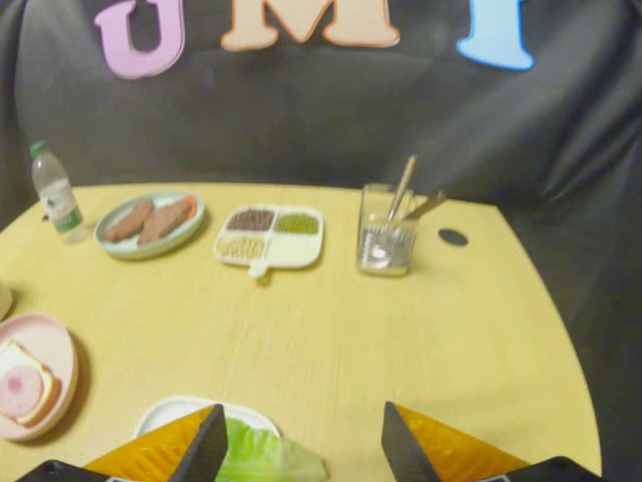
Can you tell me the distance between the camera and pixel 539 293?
460 mm

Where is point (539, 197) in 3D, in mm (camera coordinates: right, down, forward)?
(553, -146, 703)

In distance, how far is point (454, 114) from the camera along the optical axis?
64.2 cm

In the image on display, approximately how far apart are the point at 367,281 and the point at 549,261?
0.616m

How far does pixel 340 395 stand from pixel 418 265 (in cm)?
28.3

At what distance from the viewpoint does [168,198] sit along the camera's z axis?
0.632 m

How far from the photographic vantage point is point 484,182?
0.703 meters

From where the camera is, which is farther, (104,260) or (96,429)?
(104,260)

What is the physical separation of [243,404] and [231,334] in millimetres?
105

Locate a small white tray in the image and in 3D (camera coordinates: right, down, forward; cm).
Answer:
[166, 411], at (-15.5, 18.8, 25.8)

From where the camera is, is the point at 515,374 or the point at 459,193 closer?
the point at 515,374

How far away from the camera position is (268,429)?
0.247m

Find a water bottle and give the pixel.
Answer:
(57, 192)

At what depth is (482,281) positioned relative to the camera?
47.7cm

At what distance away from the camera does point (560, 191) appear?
2.229 feet

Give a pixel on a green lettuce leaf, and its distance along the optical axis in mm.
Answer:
(258, 475), 202 mm

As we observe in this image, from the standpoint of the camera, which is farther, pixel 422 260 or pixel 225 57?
pixel 225 57

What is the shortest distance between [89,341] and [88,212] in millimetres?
445

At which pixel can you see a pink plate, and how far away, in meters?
(51, 339), 0.305 meters

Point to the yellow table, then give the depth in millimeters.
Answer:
(306, 339), 362 millimeters

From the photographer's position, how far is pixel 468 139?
660mm

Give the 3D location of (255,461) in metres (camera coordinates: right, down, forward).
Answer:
(-0.055, 0.211, 0.214)
